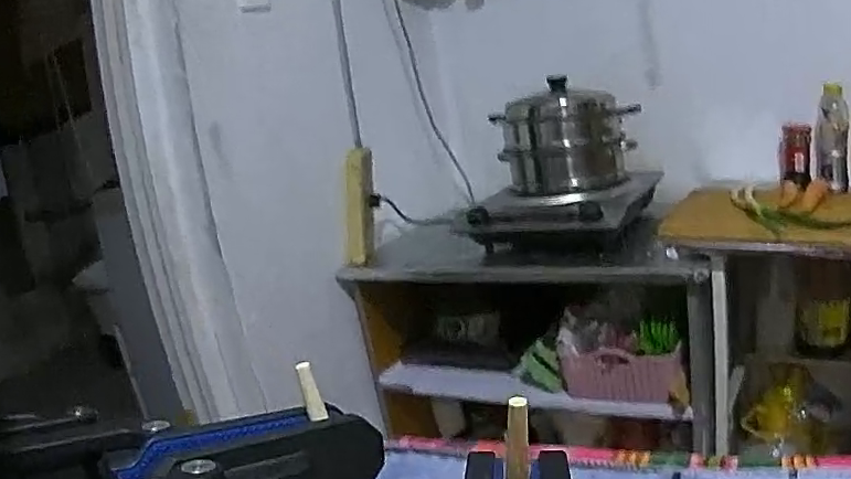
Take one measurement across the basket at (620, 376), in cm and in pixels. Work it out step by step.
Physical span ~ 22.3 cm
Edge pixels: (564, 380), (683, 373)
Apparent span = sqrt((683 - 564)**2 + (380 - 373)**2) = 119 px
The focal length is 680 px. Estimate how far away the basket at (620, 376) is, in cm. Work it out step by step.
Distance = focal length * physical span / apparent span = 680 * 22.3 / 119 = 127.4 cm
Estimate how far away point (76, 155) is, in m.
2.61
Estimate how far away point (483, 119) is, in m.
1.66
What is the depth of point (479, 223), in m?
1.25
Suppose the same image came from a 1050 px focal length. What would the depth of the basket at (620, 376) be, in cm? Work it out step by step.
Distance = focal length * physical span / apparent span = 1050 * 22.3 / 119 = 196.8 cm
